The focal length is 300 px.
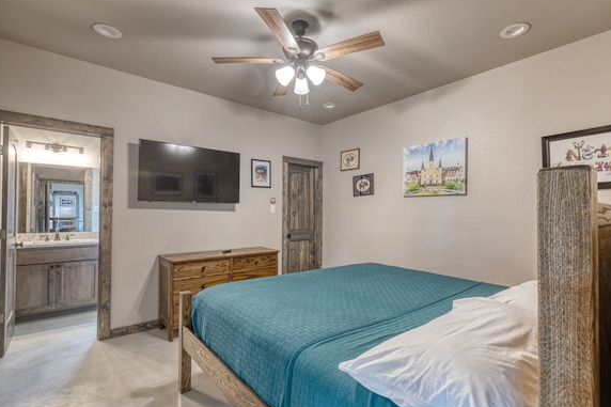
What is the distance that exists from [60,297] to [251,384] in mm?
3766

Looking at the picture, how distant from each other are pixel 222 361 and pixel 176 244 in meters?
2.26

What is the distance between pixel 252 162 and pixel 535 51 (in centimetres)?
339

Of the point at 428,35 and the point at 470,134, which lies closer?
the point at 428,35

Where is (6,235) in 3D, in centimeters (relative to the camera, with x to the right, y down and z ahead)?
(-280, 31, 297)

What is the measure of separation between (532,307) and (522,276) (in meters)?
1.87

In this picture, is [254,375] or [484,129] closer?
[254,375]

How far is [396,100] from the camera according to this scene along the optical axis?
403cm

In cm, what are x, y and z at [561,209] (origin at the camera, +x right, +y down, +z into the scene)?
(37, 1, 43)

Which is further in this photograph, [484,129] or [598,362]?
[484,129]

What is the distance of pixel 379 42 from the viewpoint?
2104 millimetres

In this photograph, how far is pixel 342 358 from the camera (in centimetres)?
116

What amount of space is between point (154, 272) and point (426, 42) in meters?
3.67

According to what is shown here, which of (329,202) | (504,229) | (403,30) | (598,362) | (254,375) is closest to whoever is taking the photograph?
(598,362)

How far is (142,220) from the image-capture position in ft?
11.5

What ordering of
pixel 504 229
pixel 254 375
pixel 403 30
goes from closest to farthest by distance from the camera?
1. pixel 254 375
2. pixel 403 30
3. pixel 504 229

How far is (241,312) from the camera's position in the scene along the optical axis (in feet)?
5.65

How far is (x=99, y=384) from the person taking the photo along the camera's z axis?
7.80 ft

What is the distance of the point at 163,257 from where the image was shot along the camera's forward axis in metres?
3.45

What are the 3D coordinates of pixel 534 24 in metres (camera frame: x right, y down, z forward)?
(1.81, -1.41, 2.35)

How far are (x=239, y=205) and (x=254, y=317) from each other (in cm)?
276

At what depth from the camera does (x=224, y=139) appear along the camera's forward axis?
4.13 m

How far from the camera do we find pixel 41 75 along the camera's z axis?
3019 mm
